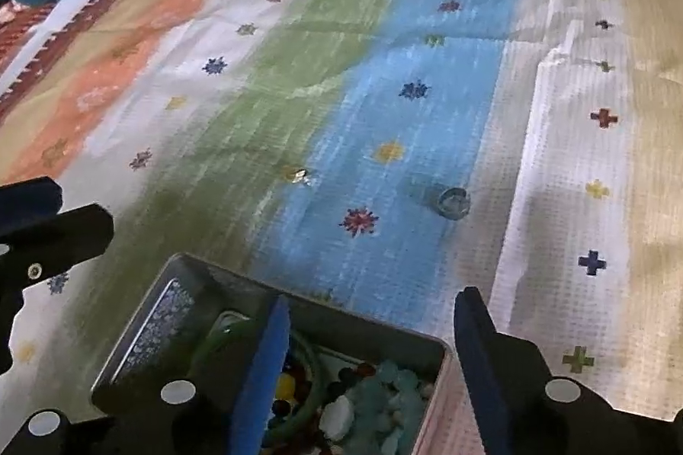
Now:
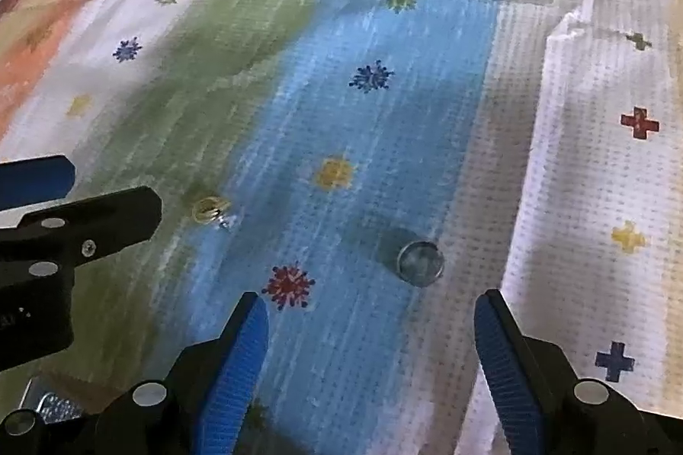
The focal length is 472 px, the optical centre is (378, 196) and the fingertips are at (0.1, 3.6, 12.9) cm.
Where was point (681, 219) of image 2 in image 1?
[634, 179]
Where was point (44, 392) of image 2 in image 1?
[168, 282]
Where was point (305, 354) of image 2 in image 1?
[372, 264]
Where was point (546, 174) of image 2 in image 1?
[538, 150]
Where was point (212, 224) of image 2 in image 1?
[298, 183]
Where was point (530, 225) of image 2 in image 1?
[528, 181]
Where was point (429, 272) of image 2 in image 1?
[459, 210]
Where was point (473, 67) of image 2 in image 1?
[486, 85]
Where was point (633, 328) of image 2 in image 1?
[603, 244]
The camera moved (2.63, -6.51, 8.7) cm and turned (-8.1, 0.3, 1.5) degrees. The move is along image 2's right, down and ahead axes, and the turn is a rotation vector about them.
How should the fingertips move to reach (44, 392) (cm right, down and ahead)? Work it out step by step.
Same point in image 1: (168, 282)
Lens distortion: too large to triangulate
Depth ≈ 13.2 cm
Right of the camera ≈ -12.5 cm
Down from the camera ≈ 7.4 cm
Offset = (right, down, depth) - fingertips = (-12.5, 7.4, 13.2) - (0.1, 3.6, 12.9) = (-12.6, 3.8, 0.3) cm
Between the fingers? no
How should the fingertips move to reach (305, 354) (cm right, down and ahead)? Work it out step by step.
Same point in image 1: (372, 264)
Lens distortion: small
Without the rotation = (372, 264) rotated by (8.1, -0.3, -1.5) degrees = (370, 197)
Parallax in y = 197 - 354 = -157 px
Pixels from centre = 197 - 196 = 1 px
Depth = (focal length * move down - pixels from centre * move ahead) / parallax = (472 * (-6.51) - 1 * 8.7) / (-157) = (-3072.72 - 8.7) / (-157) = -3081.42 / (-157) = 19.6 cm
Right of the camera ≈ -3.2 cm
Down from the camera ≈ 6.9 cm
Offset = (right, down, depth) - fingertips = (-3.2, 6.9, 19.6) - (0.1, 3.6, 12.9) = (-3.3, 3.3, 6.7) cm
Between the fingers? no
